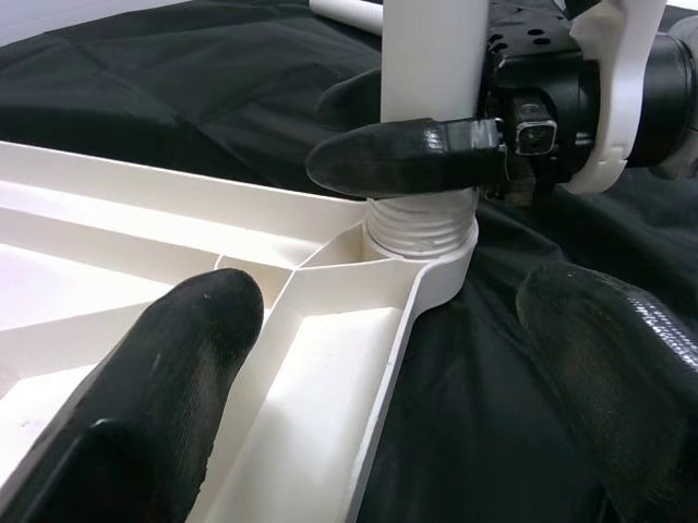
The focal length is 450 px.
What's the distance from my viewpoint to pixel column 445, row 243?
Estimated at 18.5 centimeters.
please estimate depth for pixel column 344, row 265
18.2 centimeters from the camera.
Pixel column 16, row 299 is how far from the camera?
I'd estimate 20.5 centimeters.
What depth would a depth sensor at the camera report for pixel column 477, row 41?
14.5 centimeters or so.
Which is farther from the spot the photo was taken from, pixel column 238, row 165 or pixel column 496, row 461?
Pixel column 238, row 165 is further.
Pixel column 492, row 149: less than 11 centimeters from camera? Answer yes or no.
no
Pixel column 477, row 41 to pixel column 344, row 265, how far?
~9.4 centimeters
